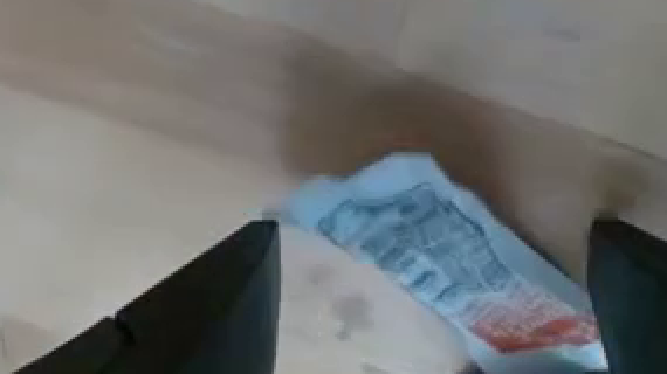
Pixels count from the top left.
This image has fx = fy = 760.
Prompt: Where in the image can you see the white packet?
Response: x=431, y=258

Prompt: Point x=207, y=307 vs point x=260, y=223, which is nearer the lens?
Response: Point x=207, y=307.

